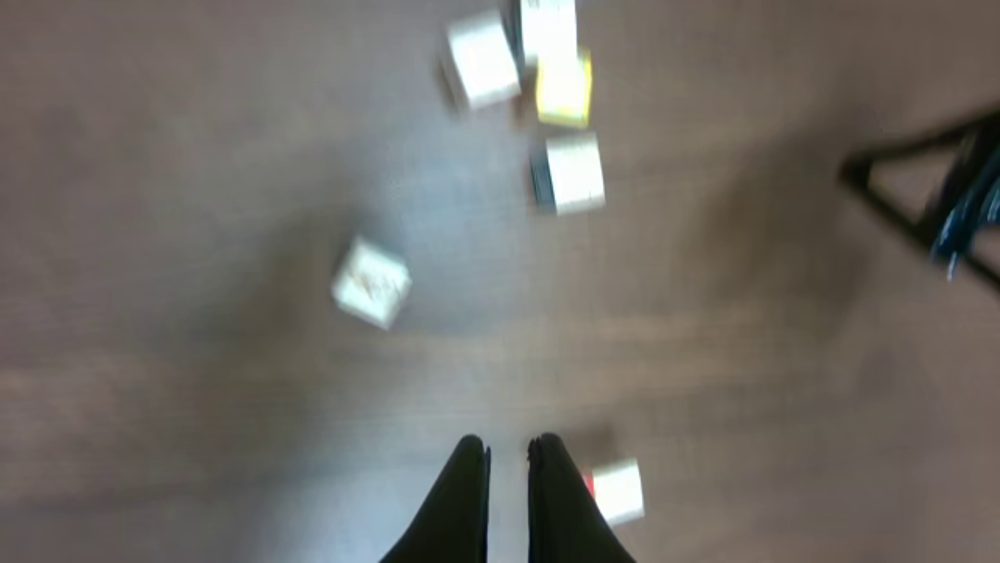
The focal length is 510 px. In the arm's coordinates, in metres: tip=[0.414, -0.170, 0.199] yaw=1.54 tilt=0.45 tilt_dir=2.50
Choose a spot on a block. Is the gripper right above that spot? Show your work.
Block: pixel (369, 288)
Where the gripper would land: (404, 309)
Gap right in the image: about -0.020 m
Gap up in the image: about 0.015 m
Image right, in the arm's axes = (cos(yaw), sin(yaw)) = (cos(1.54), sin(1.54)) = (0.031, 1.000)
Image up, in the arm's axes = (-sin(yaw), cos(yaw)) = (-1.000, 0.031)
Move = gap right * image right + gap up * image up = -0.020 * (0.031, 1.000) + 0.015 * (-1.000, 0.031) = (-0.016, -0.020) m
Target = tip + move = (0.414, -0.170) + (-0.016, -0.020) = (0.398, -0.190) m
Distance to move = sqrt((-0.016)^2 + (-0.020)^2) = 0.026 m
Lined up (within 0.02 m)? 0.026 >= 0.02, so no
